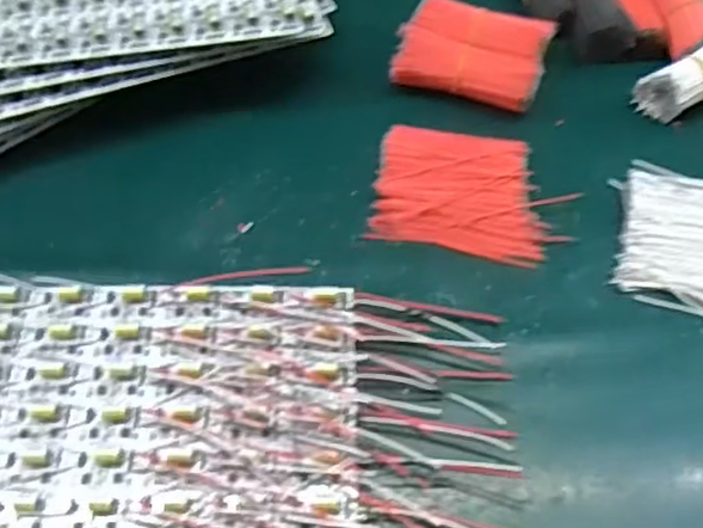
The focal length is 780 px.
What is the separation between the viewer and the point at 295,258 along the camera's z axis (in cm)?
44.1

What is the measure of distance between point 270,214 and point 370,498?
0.175m

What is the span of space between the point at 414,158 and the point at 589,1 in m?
0.174

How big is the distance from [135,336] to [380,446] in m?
0.141

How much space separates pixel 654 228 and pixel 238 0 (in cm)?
28.2

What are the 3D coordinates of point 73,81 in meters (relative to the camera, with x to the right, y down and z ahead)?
(-0.163, -0.107, 0.449)

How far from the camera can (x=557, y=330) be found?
42.4cm

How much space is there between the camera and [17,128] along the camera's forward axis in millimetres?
450

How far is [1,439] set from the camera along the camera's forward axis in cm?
38.0

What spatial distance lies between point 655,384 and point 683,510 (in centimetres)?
6.3

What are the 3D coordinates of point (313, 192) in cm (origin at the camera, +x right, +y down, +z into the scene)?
(-2.3, -4.3, 46.8)

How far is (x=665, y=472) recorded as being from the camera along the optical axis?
38.2 cm

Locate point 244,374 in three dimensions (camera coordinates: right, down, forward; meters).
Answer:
(-0.056, 0.057, 0.400)

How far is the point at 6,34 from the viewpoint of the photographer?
0.441 meters

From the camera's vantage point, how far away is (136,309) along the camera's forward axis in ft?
1.373

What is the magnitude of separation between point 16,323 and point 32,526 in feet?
0.351

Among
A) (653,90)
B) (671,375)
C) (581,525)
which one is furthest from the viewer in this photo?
(653,90)

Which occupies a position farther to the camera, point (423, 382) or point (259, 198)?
point (259, 198)

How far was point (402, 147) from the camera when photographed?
0.482 metres

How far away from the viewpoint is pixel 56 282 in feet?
1.382

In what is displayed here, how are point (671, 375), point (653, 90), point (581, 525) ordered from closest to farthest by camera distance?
point (581, 525), point (671, 375), point (653, 90)

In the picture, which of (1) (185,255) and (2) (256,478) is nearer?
(2) (256,478)

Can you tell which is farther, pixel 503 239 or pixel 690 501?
pixel 503 239
